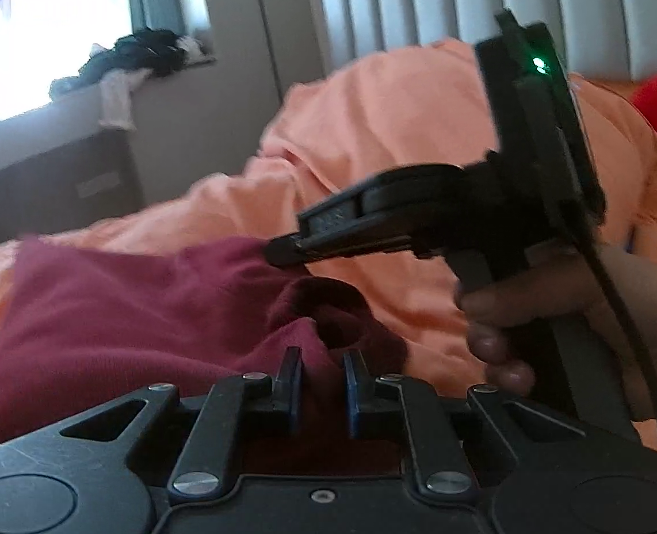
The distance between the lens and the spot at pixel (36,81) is 1.900m.
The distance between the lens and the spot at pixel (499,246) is 0.178m.
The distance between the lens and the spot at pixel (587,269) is 0.144m.
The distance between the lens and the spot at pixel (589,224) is 0.135m.
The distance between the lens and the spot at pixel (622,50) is 0.662m.
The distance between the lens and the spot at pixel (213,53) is 1.752m.
